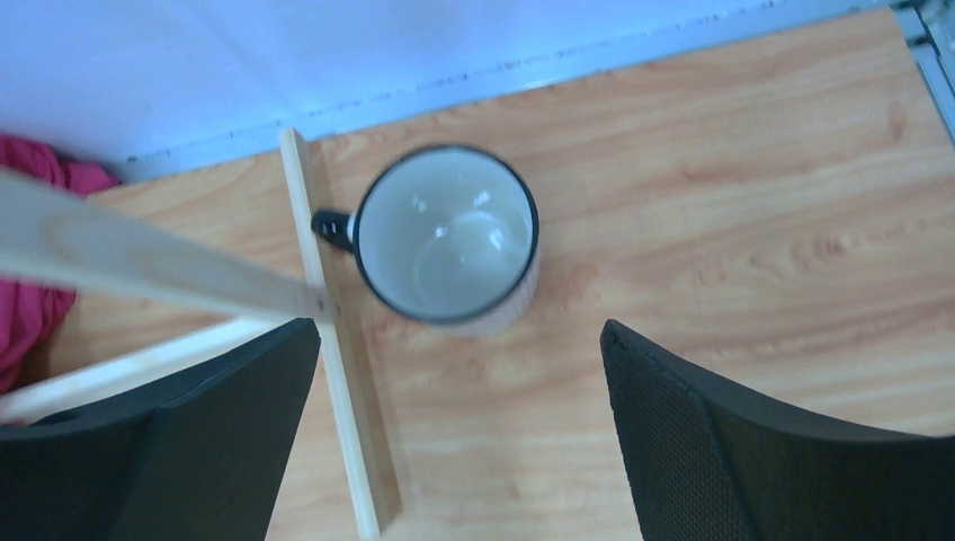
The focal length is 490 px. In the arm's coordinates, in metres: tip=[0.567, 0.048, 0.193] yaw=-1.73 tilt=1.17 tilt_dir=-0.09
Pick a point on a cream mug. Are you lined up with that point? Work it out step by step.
Cream mug: pixel (439, 233)
Going straight down, the gripper lands at: (507, 373)
Offset right in the picture ≈ -0.042 m
Offset up in the picture ≈ 0.091 m
Picture right, in the arm's axes = (cos(yaw), sin(yaw)) = (cos(-1.73), sin(-1.73)) = (-0.159, -0.987)
Picture up, in the arm's axes = (-sin(yaw), cos(yaw)) = (0.987, -0.159)
Move = offset right · picture right + offset up · picture up = -0.042 · (-0.159, -0.987) + 0.091 · (0.987, -0.159) = (0.096, 0.027) m
New position = tip + move = (0.567, 0.048) + (0.096, 0.027) = (0.663, 0.075) m
Length of the move = √(0.096² + 0.027²) = 0.100 m
Lined up (within 0.02 m)? 0.100 ≥ 0.02, so no
